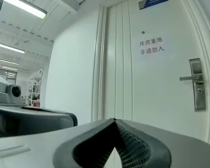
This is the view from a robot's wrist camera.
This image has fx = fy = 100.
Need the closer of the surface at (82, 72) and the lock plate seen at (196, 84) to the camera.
the lock plate seen at (196, 84)
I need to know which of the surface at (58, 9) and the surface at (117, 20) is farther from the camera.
the surface at (58, 9)
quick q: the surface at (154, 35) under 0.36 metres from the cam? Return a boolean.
false
